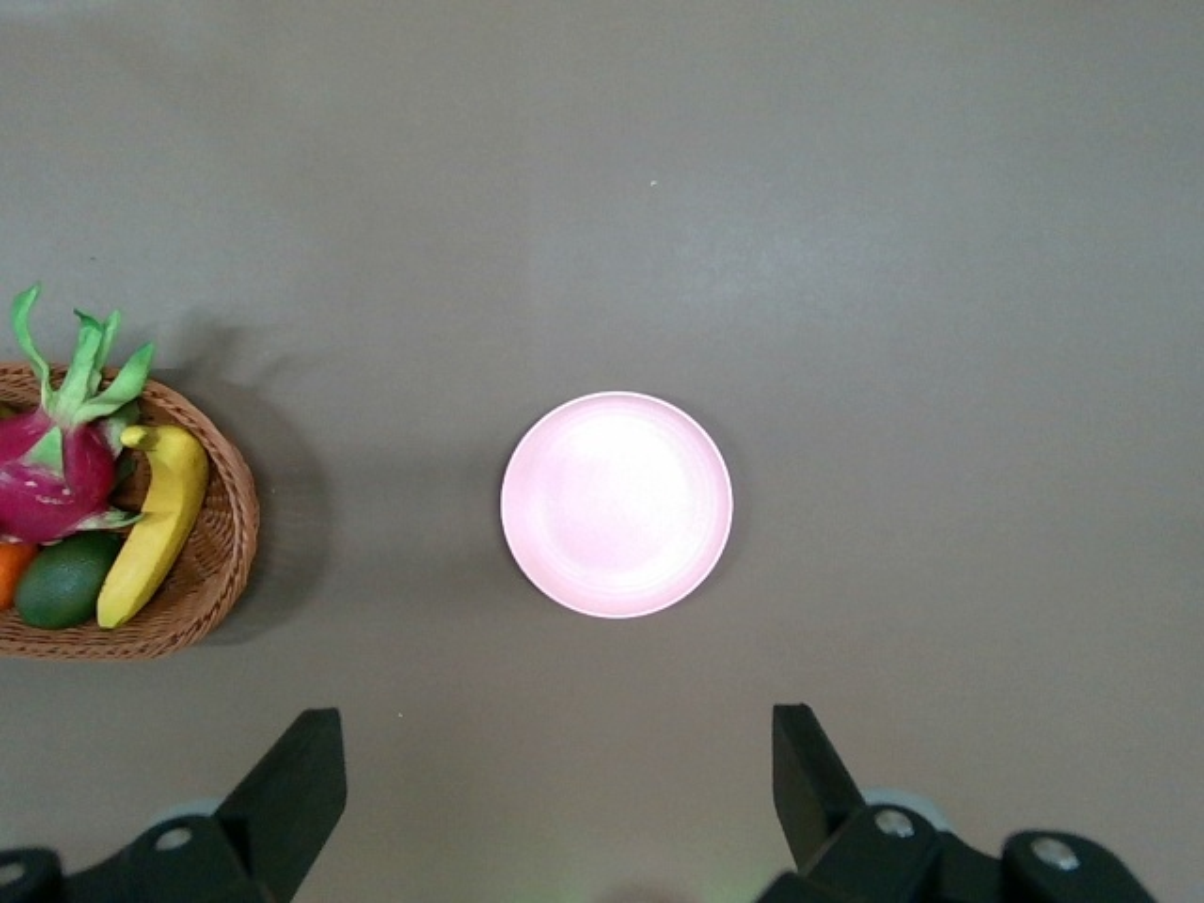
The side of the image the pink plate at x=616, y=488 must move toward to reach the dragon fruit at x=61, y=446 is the left.
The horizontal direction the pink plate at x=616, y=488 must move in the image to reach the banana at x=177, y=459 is left.
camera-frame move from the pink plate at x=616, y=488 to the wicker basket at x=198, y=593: 0.366 m to the left, 0.093 m down and 0.005 m forward
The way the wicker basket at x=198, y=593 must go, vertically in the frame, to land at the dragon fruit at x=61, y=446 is up.
